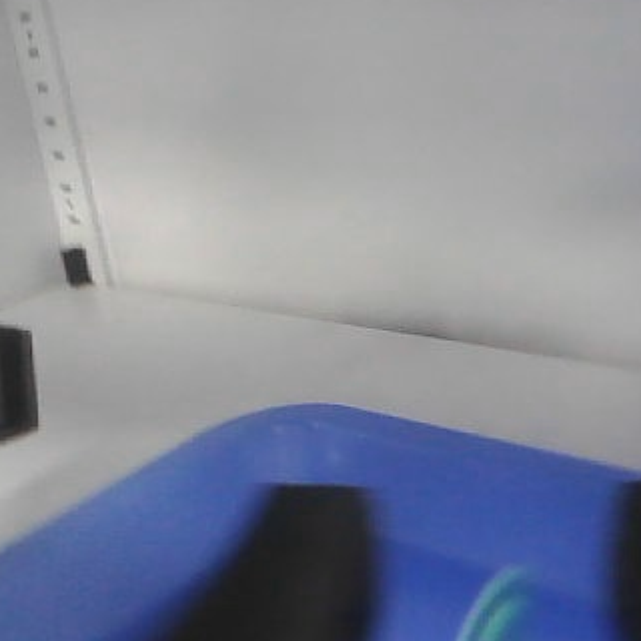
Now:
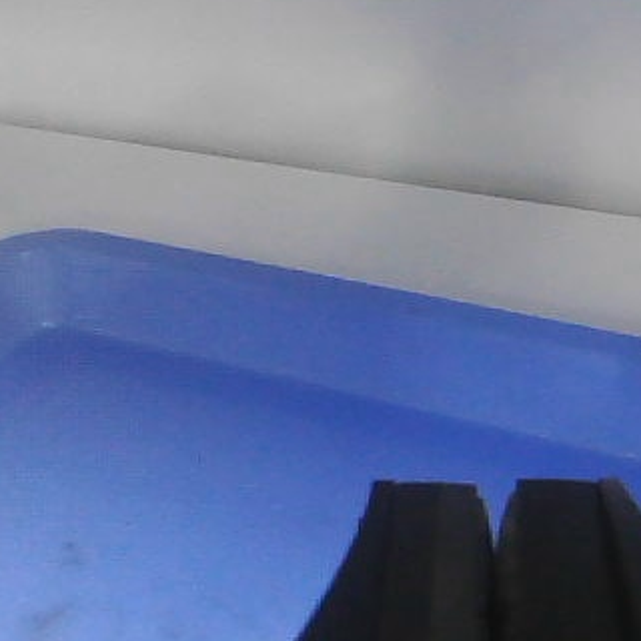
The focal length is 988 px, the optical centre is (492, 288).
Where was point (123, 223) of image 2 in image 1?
[367, 405]
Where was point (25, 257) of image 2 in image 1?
[279, 427]
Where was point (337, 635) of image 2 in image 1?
on the gripper
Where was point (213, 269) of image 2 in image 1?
[477, 449]
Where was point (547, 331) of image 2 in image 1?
out of view
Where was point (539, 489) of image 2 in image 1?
on the gripper
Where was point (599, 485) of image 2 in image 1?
on the gripper
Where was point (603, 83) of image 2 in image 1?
out of view
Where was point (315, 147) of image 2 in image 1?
[566, 336]
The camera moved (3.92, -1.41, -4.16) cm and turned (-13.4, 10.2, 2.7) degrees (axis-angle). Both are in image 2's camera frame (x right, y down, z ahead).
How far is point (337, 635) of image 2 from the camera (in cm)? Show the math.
Match in image 1: it moves with the camera, so can't triangulate
Depth by eye ≈ 8.9 cm
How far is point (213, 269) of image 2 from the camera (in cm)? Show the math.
Match in image 1: (477, 449)
Lens distortion: small
Without the rotation = (477, 449) rotated by (13.4, -10.2, -2.7) degrees = (301, 221)
Parallax in x = 301 − 213 = 88 px
Pixels from centre = 301 − 492 = -191 px
Depth = (focal length × move right − pixels from centre × move ahead) / parallax = (988 × 3.92 − (-191) × (-4.16)) / 88 = (3872.96 − 794.56) / 88 = 3078.4 / 88 = 35.0 cm
